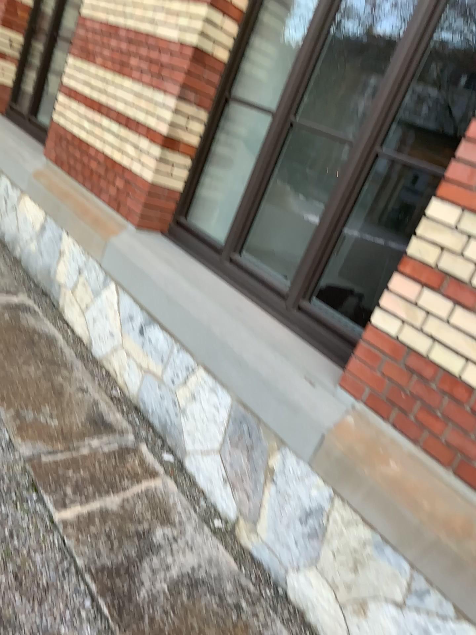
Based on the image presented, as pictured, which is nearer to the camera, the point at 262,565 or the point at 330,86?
the point at 262,565

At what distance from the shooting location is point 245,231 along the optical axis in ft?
9.64

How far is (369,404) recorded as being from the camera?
2014 mm

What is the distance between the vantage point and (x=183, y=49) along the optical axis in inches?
117

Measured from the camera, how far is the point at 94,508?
216 cm

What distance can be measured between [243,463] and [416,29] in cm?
198

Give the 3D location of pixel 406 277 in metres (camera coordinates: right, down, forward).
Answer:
(0.61, -0.12, 1.90)

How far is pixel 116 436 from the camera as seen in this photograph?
2.66 m

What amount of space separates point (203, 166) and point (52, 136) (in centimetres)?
157

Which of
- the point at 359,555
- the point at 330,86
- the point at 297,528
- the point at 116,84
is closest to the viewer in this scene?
the point at 359,555

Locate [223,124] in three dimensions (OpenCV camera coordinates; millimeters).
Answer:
(-89, -1173, 3316)

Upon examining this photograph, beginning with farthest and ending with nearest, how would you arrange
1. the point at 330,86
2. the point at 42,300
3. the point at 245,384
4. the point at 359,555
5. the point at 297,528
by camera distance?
the point at 330,86 > the point at 42,300 > the point at 245,384 > the point at 297,528 > the point at 359,555

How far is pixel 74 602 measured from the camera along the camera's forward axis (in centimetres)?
177

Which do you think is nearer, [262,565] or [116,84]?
[262,565]

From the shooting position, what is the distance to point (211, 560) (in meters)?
2.14

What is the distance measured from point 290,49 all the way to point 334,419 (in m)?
2.43

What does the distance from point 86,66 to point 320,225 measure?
2.39 meters

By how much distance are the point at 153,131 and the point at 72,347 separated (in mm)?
1416

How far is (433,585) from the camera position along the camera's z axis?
5.50 ft

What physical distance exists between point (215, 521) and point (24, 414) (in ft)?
3.39

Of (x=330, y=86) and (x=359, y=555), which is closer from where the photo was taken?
(x=359, y=555)

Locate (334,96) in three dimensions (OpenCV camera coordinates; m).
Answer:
(0.85, -1.88, 4.62)

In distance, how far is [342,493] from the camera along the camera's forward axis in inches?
76.4
